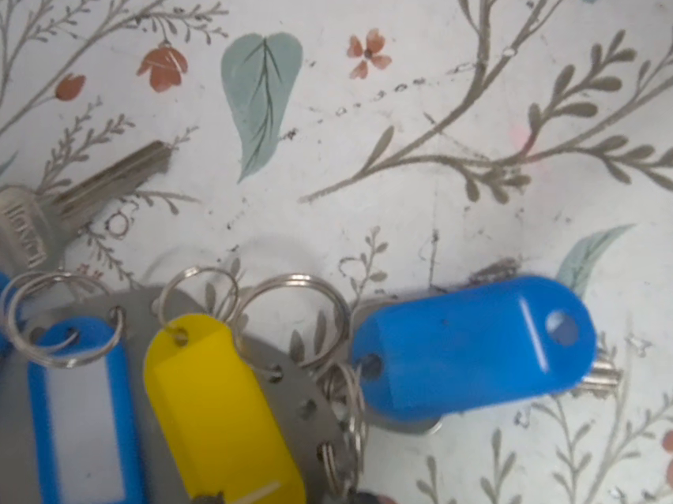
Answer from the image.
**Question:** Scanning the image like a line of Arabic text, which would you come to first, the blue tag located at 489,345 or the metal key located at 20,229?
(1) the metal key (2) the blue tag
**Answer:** (2)

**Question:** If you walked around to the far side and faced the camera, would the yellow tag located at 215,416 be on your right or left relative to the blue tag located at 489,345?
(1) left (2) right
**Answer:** (2)

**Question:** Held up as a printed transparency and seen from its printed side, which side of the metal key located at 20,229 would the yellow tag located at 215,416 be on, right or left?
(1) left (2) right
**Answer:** (2)

